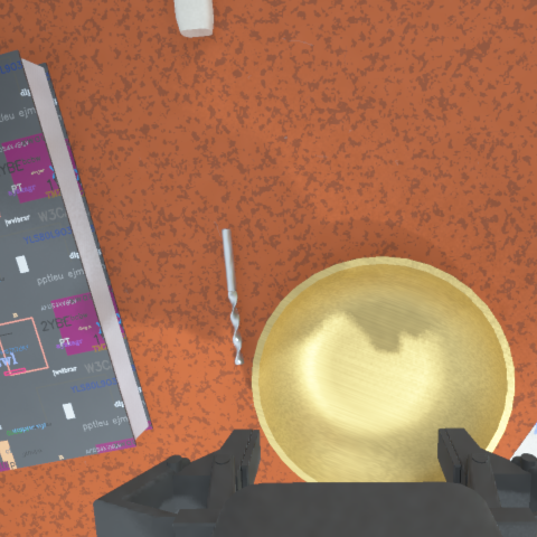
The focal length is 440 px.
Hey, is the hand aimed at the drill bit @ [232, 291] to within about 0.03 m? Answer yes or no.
No
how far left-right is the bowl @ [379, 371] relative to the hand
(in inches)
Right by 0.6 in
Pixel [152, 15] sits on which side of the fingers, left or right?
Left
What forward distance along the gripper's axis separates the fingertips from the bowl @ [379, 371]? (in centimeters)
5.0 cm
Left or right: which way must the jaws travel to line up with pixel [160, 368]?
Left
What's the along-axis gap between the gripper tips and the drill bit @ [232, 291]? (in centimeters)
5.5 cm
